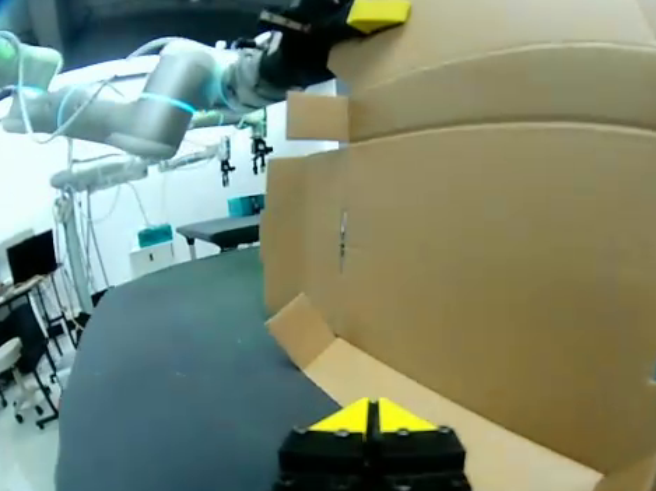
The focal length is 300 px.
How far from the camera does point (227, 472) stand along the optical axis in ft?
0.347

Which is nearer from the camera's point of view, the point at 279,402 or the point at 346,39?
the point at 279,402

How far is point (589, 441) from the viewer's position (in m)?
0.060

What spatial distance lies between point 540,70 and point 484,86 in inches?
1.11

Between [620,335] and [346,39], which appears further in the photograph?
[346,39]

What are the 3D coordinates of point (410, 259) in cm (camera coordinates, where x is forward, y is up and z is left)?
(14.6, -0.7, -4.2)

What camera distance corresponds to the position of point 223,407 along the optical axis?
6.18 inches

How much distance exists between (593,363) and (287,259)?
227 mm

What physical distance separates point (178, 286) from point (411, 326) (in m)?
0.415

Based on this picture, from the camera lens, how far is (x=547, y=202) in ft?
0.268

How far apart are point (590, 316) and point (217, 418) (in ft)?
0.639

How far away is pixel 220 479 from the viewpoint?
0.332 feet

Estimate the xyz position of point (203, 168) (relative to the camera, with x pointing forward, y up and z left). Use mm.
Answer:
(2769, 817, 1293)

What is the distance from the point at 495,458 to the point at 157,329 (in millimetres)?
329

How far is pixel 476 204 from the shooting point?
0.109 meters

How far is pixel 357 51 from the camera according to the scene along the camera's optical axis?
0.184 meters

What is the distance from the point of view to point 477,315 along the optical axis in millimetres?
111

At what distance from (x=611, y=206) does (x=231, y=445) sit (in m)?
0.199

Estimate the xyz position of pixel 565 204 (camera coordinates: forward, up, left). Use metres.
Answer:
(0.076, 0.017, -0.080)

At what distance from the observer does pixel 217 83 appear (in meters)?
0.353

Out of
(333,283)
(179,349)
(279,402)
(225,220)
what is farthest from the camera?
(225,220)

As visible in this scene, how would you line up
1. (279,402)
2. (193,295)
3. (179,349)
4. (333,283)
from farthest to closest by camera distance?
(193,295) > (179,349) > (333,283) > (279,402)

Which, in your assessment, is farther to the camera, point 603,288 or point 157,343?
point 157,343
